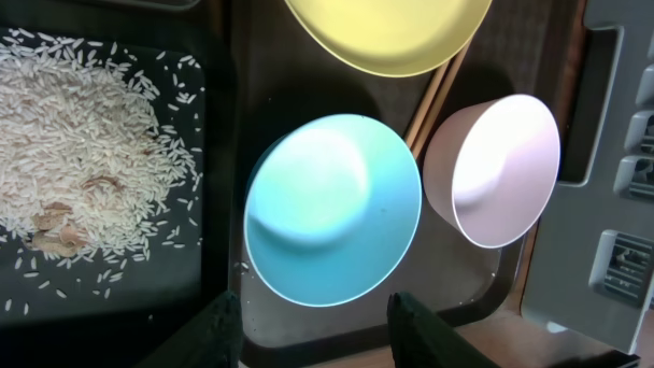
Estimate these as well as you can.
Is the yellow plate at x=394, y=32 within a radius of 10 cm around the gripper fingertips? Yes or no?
No
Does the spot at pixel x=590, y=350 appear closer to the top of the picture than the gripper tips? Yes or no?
No
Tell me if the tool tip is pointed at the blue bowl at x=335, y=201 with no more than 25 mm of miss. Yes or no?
No
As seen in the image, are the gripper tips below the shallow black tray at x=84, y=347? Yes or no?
No
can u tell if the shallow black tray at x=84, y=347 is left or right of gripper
left
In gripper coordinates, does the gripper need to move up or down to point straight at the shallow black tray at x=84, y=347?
down
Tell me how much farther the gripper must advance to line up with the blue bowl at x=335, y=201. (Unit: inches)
6
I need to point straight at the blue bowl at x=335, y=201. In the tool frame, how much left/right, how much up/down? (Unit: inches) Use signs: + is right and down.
1, 2
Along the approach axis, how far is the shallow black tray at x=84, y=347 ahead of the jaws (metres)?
0.07
